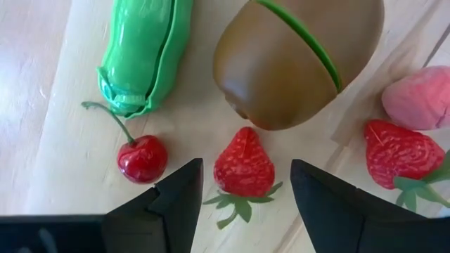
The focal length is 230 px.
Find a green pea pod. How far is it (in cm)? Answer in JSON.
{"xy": [141, 56], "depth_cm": 9.6}
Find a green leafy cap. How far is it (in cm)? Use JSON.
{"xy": [242, 204], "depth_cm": 14.2}
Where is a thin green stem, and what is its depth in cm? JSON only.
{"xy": [127, 133], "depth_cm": 12.8}
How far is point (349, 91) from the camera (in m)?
0.120
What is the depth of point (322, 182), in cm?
7.9
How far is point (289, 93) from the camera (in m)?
0.082
